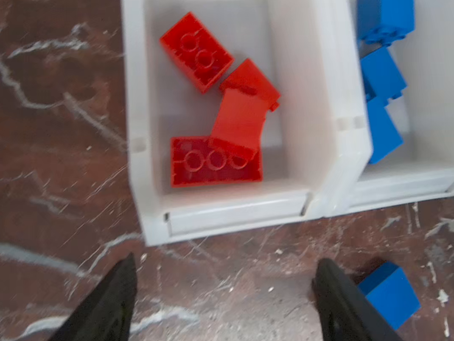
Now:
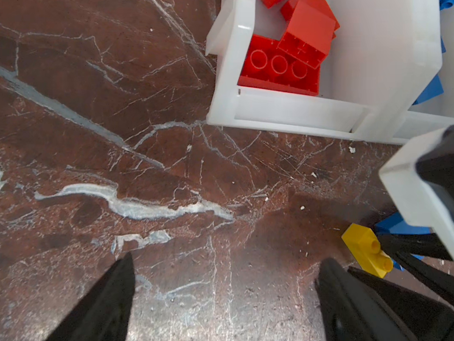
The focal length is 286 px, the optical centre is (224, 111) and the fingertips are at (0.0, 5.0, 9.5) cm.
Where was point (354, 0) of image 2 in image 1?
[291, 63]
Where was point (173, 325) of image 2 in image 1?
out of view
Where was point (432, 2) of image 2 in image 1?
[353, 82]
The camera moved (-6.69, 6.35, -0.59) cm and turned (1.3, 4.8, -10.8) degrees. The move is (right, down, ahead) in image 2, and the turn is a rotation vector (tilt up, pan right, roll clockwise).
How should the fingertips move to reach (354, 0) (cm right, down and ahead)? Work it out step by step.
Same point in image 1: (291, 63)
Lens distortion: small
Without the rotation = (291, 63) rotated by (-1.3, -4.8, 10.8) degrees = (273, 81)
Disparity in x = 273 - 354 = -81 px
Pixels from centre = 273 - 224 = 49 px
Depth = (focal length * move right - pixels from centre * move ahead) / disparity = (286 * (-6.69) - 49 * (-0.59)) / (-81) = (-1913.34 - (-28.91)) / (-81) = -1884.43 / (-81) = 23.3 cm
Right of the camera ≈ 10.5 cm
Down from the camera ≈ -8.4 cm
From the fingertips = (right, down, depth) - fingertips = (10.5, -8.4, 23.3) - (0.0, 5.0, 9.5) = (10.5, -13.4, 13.8) cm
Between the fingers? no
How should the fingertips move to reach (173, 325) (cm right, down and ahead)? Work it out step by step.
Same point in image 1: out of view, so can't triangulate
Estimated depth ≈ 18.3 cm
Right of the camera ≈ -3.3 cm
Down from the camera ≈ 12.8 cm
From the fingertips = (right, down, depth) - fingertips = (-3.3, 12.8, 18.3) - (0.0, 5.0, 9.5) = (-3.3, 7.8, 8.8) cm
Between the fingers? no
